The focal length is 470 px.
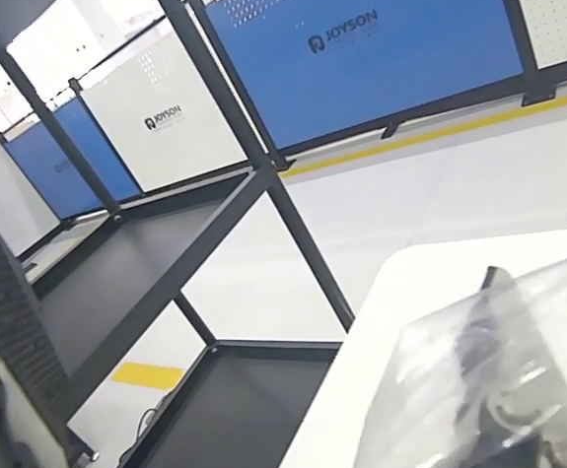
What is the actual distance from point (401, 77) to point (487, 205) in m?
0.93

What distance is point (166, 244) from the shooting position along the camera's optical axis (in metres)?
0.60

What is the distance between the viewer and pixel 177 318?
1.96 meters

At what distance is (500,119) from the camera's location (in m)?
2.13

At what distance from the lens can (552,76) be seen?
2.03m

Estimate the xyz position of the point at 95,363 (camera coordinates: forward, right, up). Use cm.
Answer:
(40.0, -16.6, -11.4)

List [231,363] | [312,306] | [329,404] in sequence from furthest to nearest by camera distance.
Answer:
1. [312,306]
2. [231,363]
3. [329,404]

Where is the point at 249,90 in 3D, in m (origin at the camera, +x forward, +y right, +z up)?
(2.709, -0.189, 0.826)

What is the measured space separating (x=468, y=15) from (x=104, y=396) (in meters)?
2.15

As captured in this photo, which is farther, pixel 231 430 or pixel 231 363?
pixel 231 363

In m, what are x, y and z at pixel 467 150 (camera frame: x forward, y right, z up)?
(2.044, 0.771, 0.351)

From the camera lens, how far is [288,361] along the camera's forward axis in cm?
86.1

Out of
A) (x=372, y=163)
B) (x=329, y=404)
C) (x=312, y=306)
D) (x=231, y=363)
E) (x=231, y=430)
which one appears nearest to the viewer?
(x=329, y=404)

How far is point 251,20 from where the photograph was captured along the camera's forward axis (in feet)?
8.09

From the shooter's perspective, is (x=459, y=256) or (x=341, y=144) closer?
(x=459, y=256)

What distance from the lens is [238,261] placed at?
2.10m

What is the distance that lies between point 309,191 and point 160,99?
1.31 m

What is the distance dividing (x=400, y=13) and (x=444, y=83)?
374mm

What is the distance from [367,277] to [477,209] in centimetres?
44.1

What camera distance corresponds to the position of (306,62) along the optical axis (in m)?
2.47

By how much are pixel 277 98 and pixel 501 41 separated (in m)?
1.13

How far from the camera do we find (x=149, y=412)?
1540mm

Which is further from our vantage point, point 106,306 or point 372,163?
point 372,163
